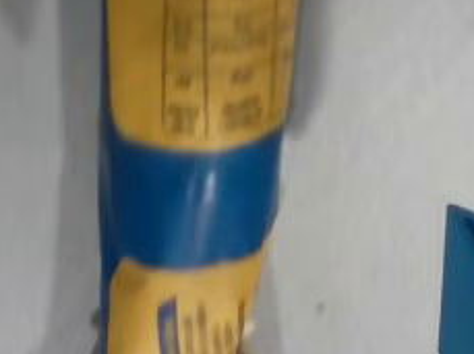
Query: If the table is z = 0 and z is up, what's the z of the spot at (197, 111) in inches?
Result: 1.4 inches
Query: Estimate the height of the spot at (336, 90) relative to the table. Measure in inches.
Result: 0.0 inches
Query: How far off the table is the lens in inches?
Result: 9.0 inches
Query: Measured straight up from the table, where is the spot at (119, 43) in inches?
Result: 1.2 inches
